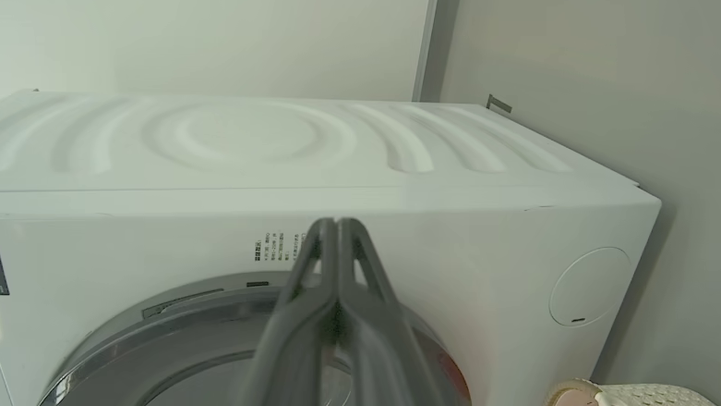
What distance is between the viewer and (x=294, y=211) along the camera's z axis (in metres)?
0.29

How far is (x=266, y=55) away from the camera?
0.72 meters

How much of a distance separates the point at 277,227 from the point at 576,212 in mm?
227

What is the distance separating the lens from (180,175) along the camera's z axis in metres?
0.32

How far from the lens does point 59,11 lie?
0.61 metres

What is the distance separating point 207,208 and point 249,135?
0.13 metres

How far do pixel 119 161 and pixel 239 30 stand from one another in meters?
0.44

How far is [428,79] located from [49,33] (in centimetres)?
61.2

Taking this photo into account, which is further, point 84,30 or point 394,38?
point 394,38

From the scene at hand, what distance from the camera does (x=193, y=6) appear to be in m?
0.66

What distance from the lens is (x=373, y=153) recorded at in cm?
39.6

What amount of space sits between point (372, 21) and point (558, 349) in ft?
1.82

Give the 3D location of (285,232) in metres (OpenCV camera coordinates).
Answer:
(-0.050, 0.020, 0.297)

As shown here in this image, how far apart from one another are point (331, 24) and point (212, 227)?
54.4 centimetres

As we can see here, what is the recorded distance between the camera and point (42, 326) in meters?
0.29

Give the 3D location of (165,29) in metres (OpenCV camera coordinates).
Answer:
(-0.297, -0.265, 0.660)

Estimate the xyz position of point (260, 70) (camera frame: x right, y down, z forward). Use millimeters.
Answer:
(-164, -216, 728)

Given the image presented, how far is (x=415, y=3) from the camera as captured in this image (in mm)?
736

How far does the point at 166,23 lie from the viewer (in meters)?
0.66

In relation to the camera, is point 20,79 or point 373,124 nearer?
point 373,124
